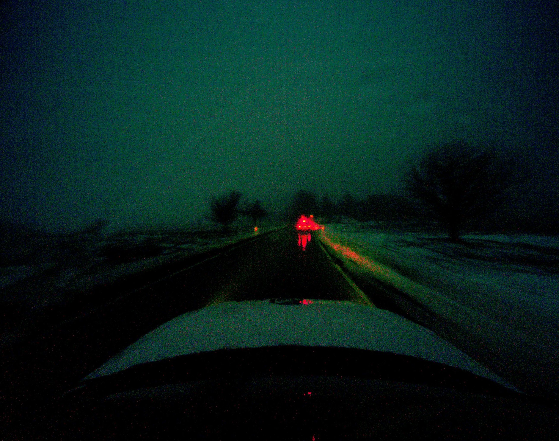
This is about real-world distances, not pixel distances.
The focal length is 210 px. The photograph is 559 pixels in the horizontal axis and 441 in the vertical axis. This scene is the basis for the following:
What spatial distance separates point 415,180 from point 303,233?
1536cm

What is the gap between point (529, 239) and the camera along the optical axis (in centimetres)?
1236

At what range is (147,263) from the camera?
7535mm

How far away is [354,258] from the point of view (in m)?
8.33

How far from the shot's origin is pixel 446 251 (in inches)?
372

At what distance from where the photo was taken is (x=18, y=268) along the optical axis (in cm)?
824

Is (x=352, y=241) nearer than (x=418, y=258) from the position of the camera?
No

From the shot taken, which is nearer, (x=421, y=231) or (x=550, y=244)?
(x=550, y=244)

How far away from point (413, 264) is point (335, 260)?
2.50 metres

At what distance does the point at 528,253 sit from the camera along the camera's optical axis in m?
8.70

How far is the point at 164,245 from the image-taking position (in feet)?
52.4

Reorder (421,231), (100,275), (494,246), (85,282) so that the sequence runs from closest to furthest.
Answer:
1. (85,282)
2. (100,275)
3. (494,246)
4. (421,231)

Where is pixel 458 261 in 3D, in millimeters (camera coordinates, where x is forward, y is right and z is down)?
(7571, 6325, 1504)

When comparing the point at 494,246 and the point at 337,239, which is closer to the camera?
the point at 494,246

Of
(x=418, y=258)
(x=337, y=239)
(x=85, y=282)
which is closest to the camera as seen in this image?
(x=85, y=282)

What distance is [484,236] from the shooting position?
14.9 meters

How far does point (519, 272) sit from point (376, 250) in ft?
14.8

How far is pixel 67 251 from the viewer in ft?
46.2

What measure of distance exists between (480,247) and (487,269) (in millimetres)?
5360

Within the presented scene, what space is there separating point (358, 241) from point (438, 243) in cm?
445

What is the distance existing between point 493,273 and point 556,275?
1267 millimetres

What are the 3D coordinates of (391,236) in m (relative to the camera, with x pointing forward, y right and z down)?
(17.32, 8.99, 1.43)

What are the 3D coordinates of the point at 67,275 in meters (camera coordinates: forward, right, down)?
(6.79, -6.99, 1.81)
